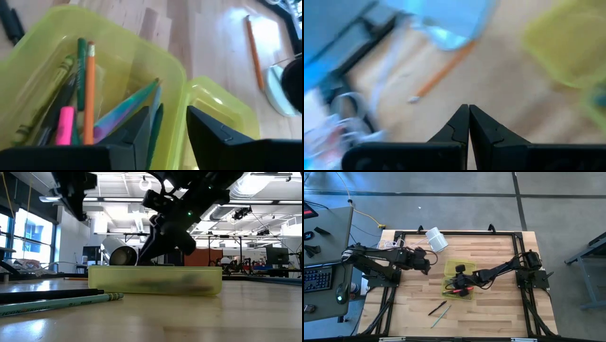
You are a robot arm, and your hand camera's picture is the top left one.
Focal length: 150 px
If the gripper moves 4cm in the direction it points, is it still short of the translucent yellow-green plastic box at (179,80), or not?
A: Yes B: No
A

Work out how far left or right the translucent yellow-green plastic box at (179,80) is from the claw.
Right: 1.8cm

